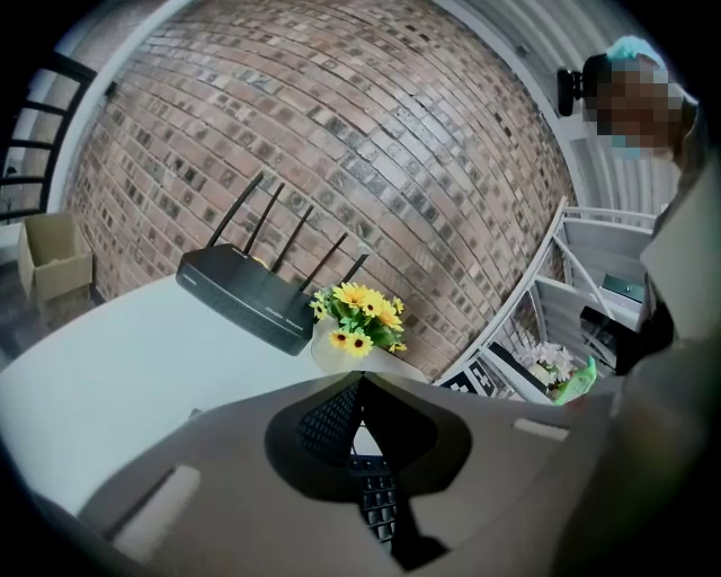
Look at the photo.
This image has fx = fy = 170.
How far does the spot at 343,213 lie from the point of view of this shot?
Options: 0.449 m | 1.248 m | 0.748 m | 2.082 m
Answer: 0.449 m
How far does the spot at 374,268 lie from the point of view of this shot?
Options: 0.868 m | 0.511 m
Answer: 0.511 m
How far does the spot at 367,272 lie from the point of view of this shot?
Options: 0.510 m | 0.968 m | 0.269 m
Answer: 0.510 m
